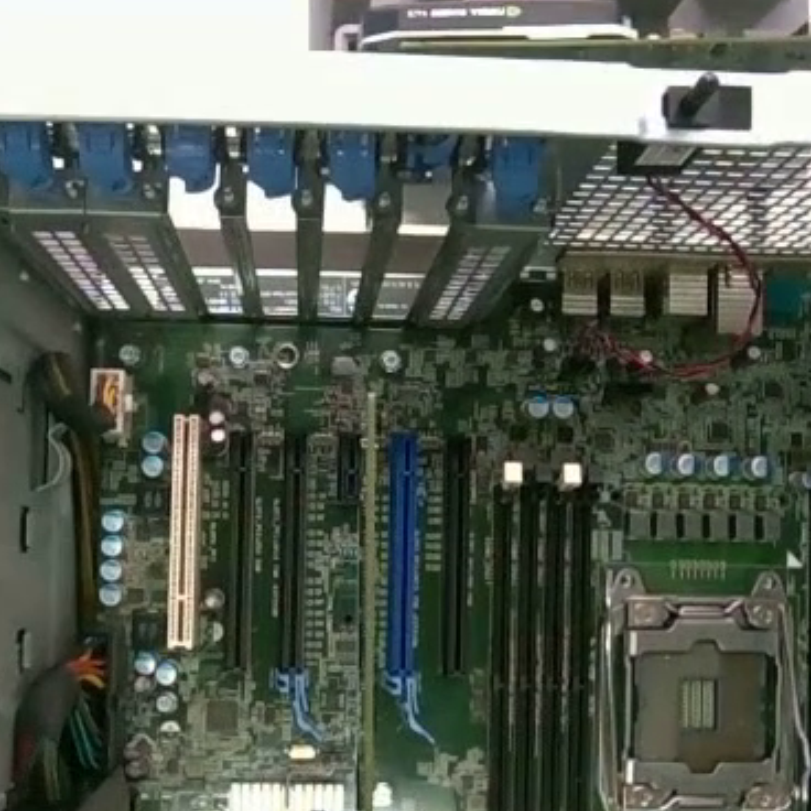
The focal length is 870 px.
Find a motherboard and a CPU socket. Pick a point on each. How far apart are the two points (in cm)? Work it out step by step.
Motherboard: at (549, 580), depth: about 33.1 cm
CPU socket: at (695, 706), depth: about 33.2 cm
Difference across the image: about 7.4 cm
Depth difference = 33.2 - 33.1 = 0.1 cm
Total distance = sqrt(difference across the image^2 + depth difference^2) = sqrt(7.4^2 + 0.1^2) = 7.4 cm
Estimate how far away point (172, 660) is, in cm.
32.9
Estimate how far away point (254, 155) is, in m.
0.212
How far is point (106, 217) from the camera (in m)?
0.228
